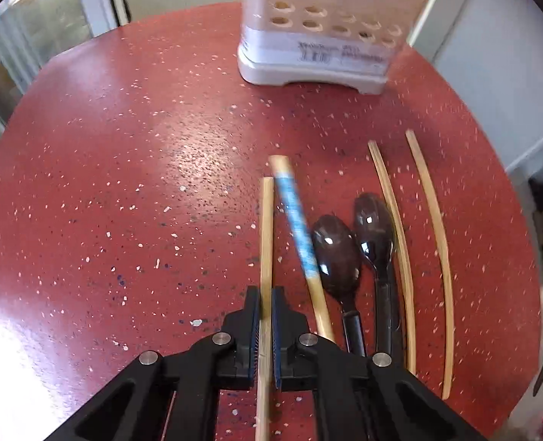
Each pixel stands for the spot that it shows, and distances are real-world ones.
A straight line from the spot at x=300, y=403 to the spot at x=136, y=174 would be 18.2 cm long.
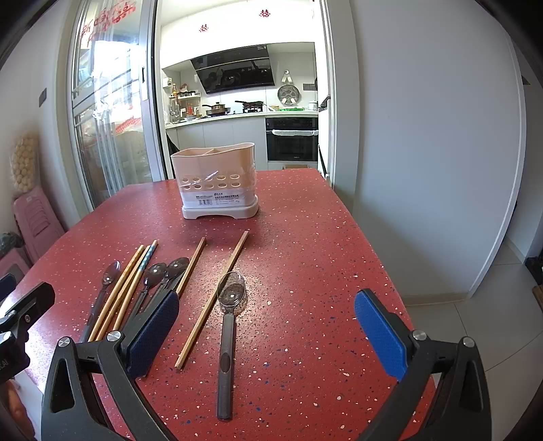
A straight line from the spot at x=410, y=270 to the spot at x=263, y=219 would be 64.1 cm long.
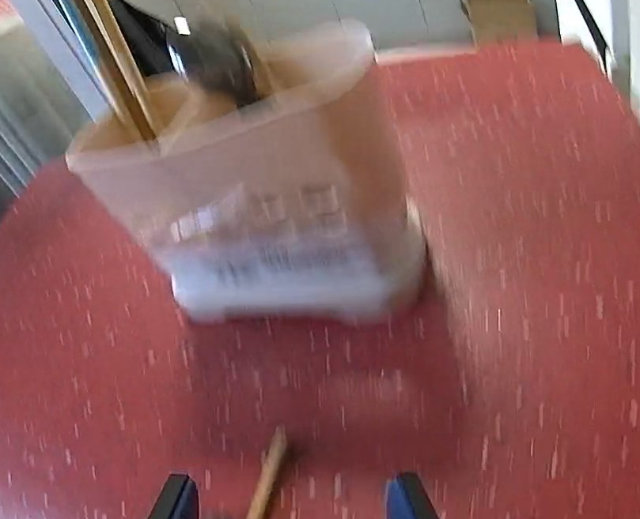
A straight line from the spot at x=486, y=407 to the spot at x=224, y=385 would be 14.1 cm long.
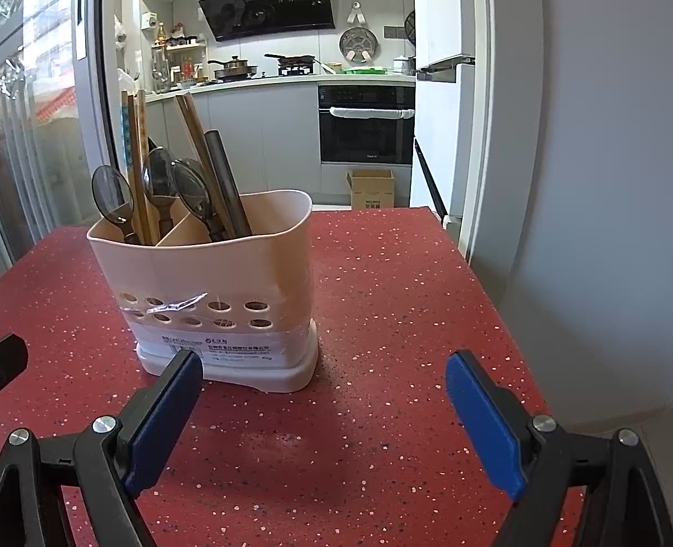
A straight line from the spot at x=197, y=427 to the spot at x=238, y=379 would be 5.0 cm long.
